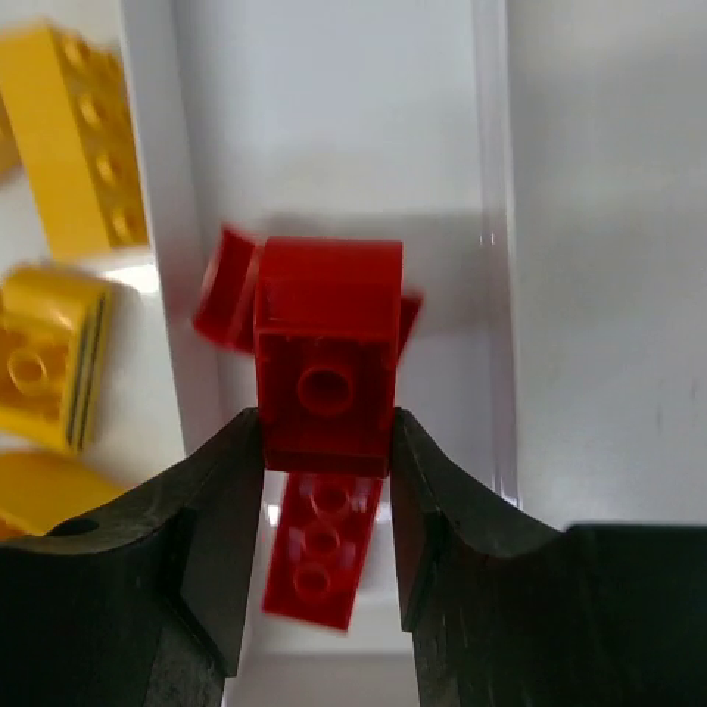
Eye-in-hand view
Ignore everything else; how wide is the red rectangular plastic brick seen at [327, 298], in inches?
1.3 in
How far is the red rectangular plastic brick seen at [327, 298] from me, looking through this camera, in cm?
12.7 cm
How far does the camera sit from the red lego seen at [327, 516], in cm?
18.8 cm
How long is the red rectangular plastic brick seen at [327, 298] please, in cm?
5.7 cm
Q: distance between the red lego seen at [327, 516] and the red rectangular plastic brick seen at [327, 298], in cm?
8.9 cm
